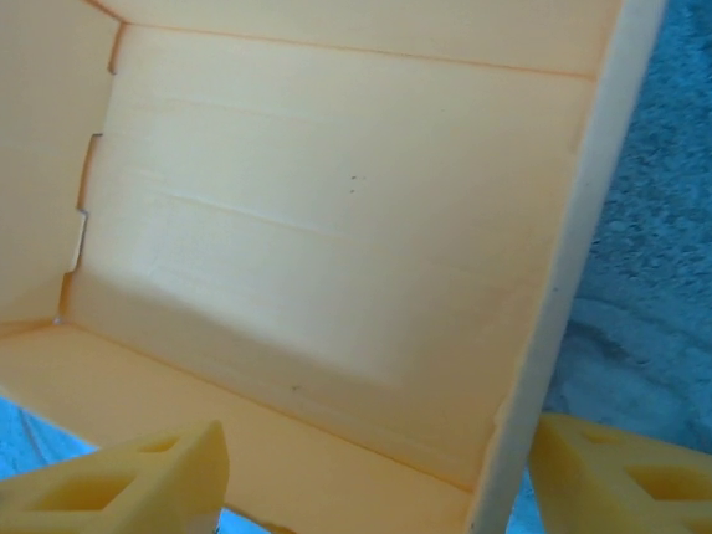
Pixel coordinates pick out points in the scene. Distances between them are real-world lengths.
distance from point (379, 203) to point (344, 186) is roughly 0.011 m
The actual distance between point (372, 57) and point (226, 10) is close to 0.041 m.
From the lens, point (379, 203) is about 0.124 m away.
The direct distance between point (39, 296) and point (573, 525) works out to 0.159 m.
The picture puts point (573, 525) at a depth of 0.076 m.
Seen from the camera, point (344, 186) lies at a depth of 0.128 m.
Relative to the camera, point (372, 57) sits at a depth of 0.125 m.
Point (37, 52) has a depth from the camera of 0.136 m.
